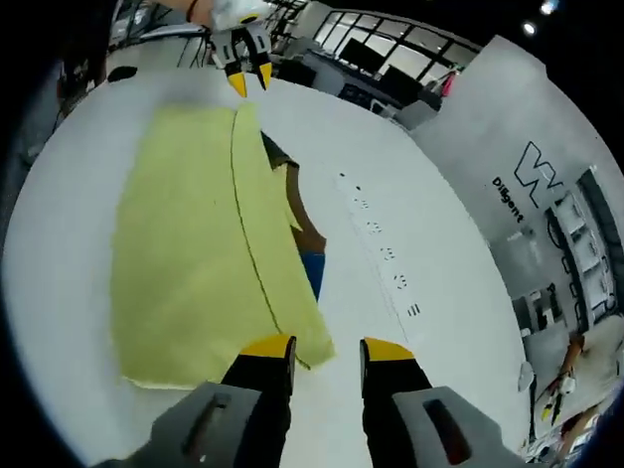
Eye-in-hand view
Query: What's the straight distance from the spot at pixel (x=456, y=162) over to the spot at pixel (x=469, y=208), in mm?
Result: 537 mm
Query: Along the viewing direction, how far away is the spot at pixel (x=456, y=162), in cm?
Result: 185.4 cm
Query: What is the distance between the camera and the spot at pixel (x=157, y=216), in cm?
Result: 15.5 cm
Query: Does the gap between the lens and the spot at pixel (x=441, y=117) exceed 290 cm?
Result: No
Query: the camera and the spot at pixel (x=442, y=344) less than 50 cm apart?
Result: Yes
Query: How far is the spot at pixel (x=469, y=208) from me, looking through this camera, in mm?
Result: 1825 mm
